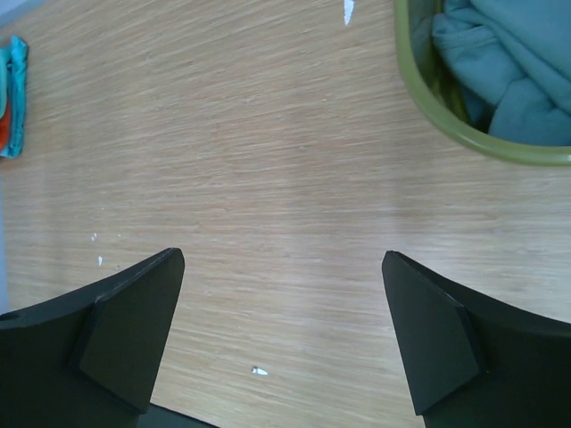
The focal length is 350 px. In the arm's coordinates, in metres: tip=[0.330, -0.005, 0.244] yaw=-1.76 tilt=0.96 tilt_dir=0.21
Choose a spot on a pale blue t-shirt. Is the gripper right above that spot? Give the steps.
Pale blue t-shirt: at (500, 62)
Where the gripper would land: (397, 229)
Error right in the image ~ 0.086 m
Error up in the image ~ 0.123 m
Image right, in the arm's axes = (cos(yaw), sin(yaw)) = (cos(-1.76), sin(-1.76)) = (-0.188, -0.982)
Image up, in the arm's axes = (-sin(yaw), cos(yaw)) = (0.982, -0.188)
Move = error right * image right + error up * image up = 0.086 * (-0.188, -0.982) + 0.123 * (0.982, -0.188) = (0.105, -0.108) m
Goal = tip + move = (0.330, -0.005) + (0.105, -0.108) = (0.435, -0.113) m
Length of the move = sqrt(0.105**2 + (-0.108)**2) = 0.151 m
Lined up (within 0.02 m)? 0.151 >= 0.02, so no
